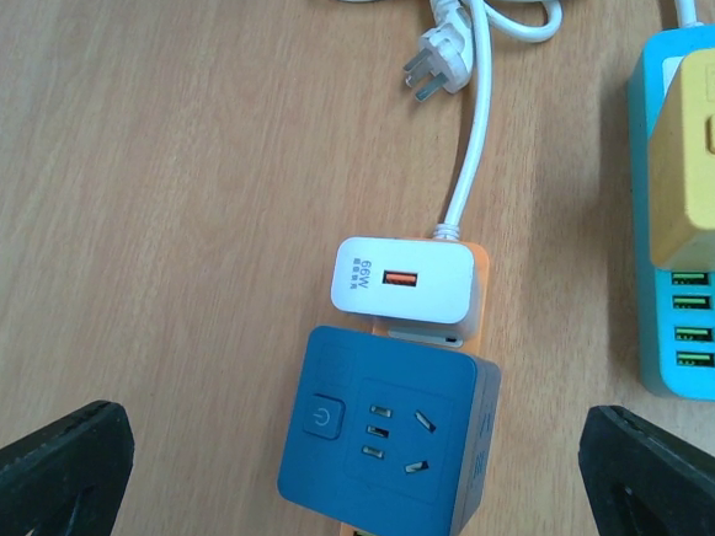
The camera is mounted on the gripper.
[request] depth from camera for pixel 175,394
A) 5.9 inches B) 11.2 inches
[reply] B
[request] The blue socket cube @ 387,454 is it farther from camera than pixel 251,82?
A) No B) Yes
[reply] A
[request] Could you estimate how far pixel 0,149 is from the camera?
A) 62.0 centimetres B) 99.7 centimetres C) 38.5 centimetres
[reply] C
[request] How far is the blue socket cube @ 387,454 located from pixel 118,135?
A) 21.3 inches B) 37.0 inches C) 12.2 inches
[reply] C
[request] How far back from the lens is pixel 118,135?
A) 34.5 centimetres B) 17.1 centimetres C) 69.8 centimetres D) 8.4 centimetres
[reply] A
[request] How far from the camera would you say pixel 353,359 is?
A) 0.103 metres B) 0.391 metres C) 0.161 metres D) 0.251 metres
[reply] C
